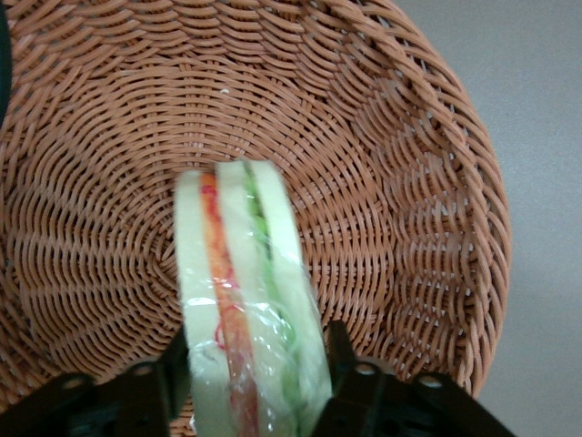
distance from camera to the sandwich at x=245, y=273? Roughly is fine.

The camera is 13 cm from the sandwich at x=245, y=273.

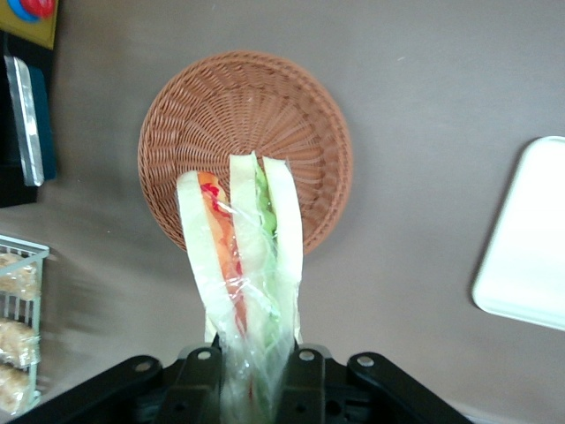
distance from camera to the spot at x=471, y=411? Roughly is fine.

The camera is 56 cm from the spot at x=471, y=411.

